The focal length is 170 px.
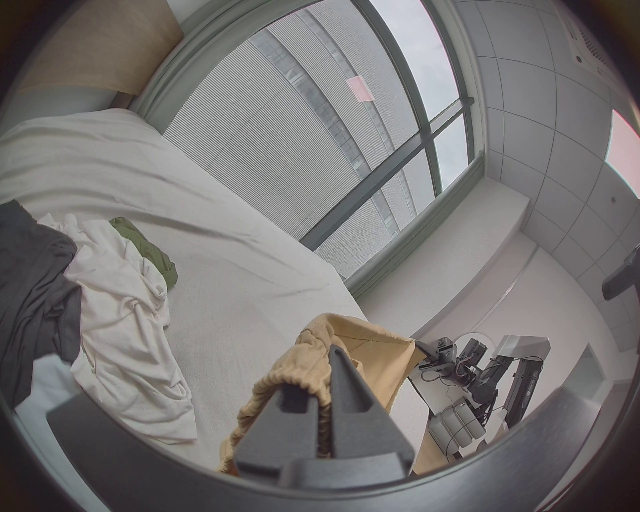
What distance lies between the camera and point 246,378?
257mm

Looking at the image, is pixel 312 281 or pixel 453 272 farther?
pixel 453 272

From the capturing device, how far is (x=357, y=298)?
2.103 m

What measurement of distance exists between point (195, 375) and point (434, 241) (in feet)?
8.004

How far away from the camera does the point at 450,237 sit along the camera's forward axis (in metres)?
1.867

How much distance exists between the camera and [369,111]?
1084 mm

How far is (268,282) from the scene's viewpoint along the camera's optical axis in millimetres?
563

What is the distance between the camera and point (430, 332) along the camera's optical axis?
2155mm

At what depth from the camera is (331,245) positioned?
1.659 meters

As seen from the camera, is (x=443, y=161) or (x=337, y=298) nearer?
(x=337, y=298)

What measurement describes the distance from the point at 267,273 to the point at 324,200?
3.368ft

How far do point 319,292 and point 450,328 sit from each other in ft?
7.958

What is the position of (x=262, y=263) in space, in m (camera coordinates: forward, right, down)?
(0.623, -0.209, 0.026)

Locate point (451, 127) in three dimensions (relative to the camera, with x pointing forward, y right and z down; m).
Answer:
(1.331, 1.453, -1.418)

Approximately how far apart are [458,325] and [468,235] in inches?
51.85

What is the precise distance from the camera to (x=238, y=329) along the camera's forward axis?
0.327m

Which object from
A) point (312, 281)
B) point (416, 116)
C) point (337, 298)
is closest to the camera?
point (312, 281)

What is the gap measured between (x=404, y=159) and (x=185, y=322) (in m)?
1.755

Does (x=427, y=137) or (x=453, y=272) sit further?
(x=453, y=272)

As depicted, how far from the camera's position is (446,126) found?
122.7 centimetres

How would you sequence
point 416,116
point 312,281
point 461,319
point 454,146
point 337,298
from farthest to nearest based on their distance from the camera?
point 461,319
point 454,146
point 416,116
point 337,298
point 312,281

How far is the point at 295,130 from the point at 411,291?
6.552 ft

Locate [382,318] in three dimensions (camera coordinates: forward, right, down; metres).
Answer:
(1.929, 0.756, 0.741)
